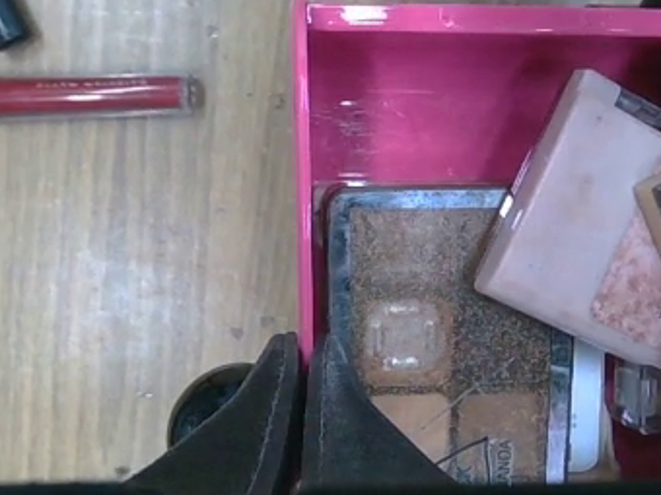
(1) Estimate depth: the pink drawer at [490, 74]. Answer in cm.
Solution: Around 15.9 centimeters
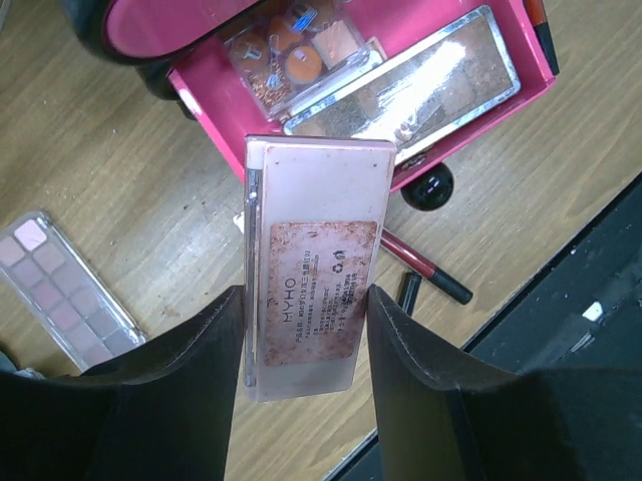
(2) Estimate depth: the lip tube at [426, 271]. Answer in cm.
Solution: Around 30.4 centimeters
